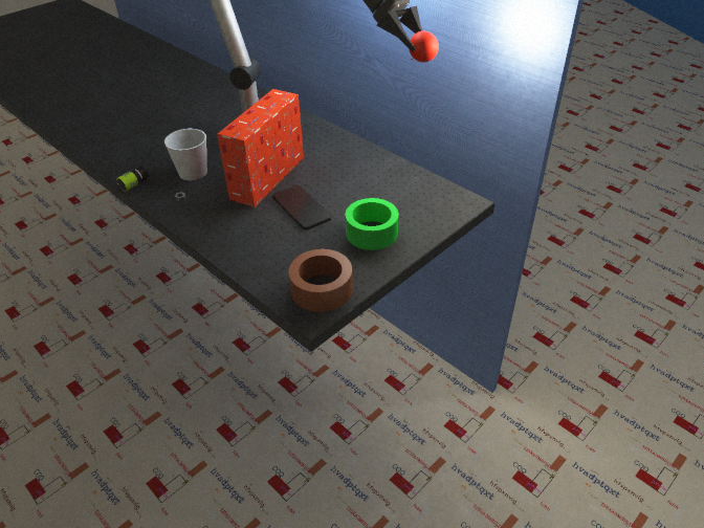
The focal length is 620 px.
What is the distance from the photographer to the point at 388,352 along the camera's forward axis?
203.5 centimetres

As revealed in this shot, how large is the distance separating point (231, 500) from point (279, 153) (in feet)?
3.15

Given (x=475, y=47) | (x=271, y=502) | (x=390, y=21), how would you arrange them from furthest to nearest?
(x=271, y=502), (x=475, y=47), (x=390, y=21)

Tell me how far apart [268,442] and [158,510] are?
1.120 ft

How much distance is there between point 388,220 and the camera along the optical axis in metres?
1.22

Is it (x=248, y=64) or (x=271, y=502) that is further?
(x=271, y=502)

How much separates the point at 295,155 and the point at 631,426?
1262 millimetres

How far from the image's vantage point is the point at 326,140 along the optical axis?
1481mm

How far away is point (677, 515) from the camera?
63.37 inches

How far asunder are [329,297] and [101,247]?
1.72 m

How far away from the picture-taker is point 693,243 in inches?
94.69

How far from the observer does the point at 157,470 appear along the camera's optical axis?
1736mm

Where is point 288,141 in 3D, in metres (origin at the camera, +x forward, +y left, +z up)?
(1.340, 0.138, 0.266)

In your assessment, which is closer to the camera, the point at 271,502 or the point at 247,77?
the point at 247,77

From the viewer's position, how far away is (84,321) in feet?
7.12

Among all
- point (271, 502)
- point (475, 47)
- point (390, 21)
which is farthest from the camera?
point (271, 502)

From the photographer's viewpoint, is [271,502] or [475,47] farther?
[271,502]

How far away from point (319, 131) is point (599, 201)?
1.58m

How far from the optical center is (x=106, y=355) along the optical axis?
2050 mm

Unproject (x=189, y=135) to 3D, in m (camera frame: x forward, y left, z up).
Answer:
(1.373, 0.364, 0.286)

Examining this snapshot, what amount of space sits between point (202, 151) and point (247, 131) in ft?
0.57

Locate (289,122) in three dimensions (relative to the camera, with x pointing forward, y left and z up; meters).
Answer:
(1.319, 0.134, 0.304)

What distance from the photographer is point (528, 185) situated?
1.40 m
